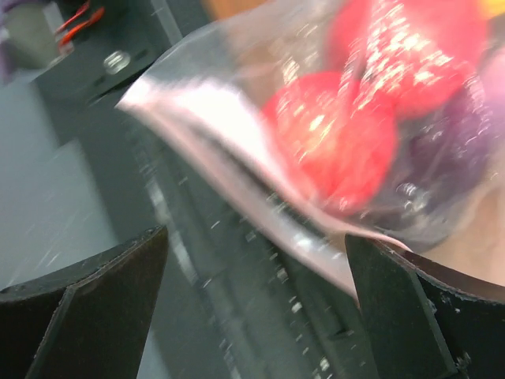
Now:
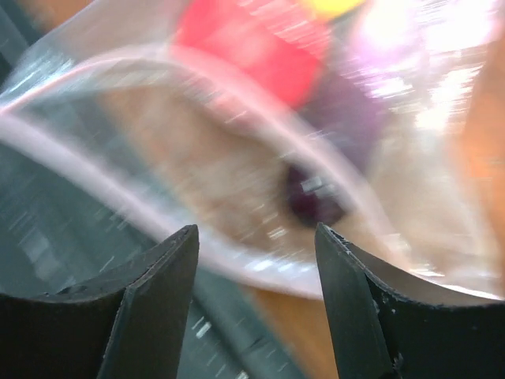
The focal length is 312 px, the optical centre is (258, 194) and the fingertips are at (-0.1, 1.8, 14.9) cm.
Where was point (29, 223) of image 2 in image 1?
[150, 174]
